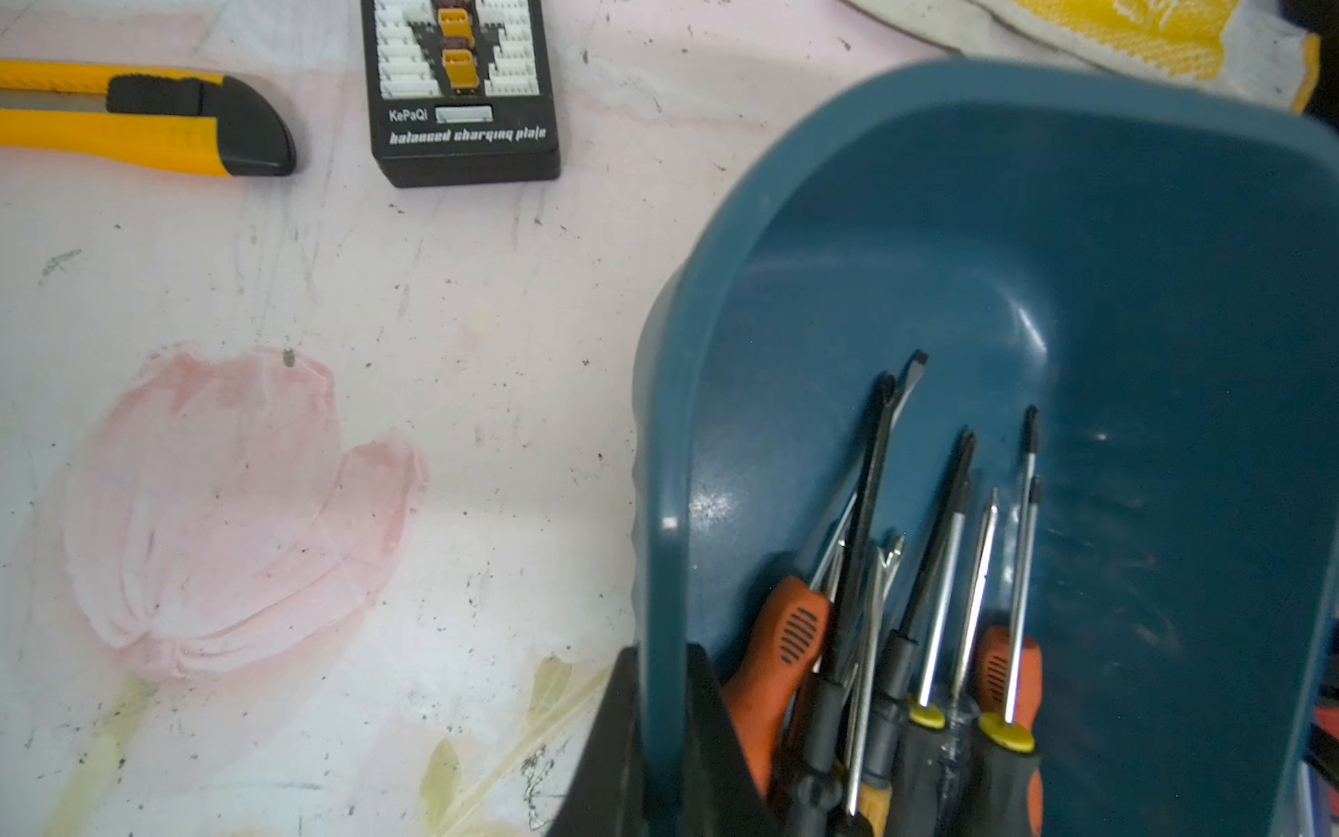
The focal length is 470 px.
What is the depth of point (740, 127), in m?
0.218
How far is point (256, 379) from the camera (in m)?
0.174
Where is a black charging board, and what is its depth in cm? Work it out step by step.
Pixel: (462, 120)
Opposite edges: (368, 94), (552, 84)
Size in the image = sqrt((552 - 368)^2 + (94 - 84)^2) = 184 px
True size: about 6.9 cm
Depth = focal length * true size / size in the image = 470 * 6.9 / 184 = 17.6 cm
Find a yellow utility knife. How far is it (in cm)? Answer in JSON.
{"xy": [178, 120], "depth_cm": 16.8}
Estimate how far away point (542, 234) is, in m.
0.198
